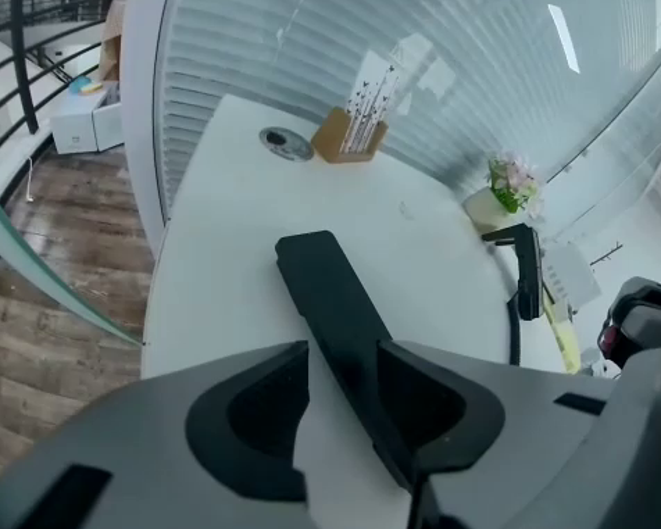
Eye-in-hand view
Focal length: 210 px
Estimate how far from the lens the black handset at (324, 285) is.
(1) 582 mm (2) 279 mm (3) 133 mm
(3) 133 mm
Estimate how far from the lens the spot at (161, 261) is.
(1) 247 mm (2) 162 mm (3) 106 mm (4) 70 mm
(3) 106 mm
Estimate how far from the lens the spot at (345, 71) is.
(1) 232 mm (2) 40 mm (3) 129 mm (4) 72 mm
(1) 232 mm
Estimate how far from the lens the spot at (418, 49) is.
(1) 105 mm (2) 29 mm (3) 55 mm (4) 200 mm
(4) 200 mm
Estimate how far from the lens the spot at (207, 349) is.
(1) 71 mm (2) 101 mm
(2) 101 mm
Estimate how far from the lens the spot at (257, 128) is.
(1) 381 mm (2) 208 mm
(2) 208 mm
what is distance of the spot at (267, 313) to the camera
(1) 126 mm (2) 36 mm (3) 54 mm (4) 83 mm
(1) 126 mm
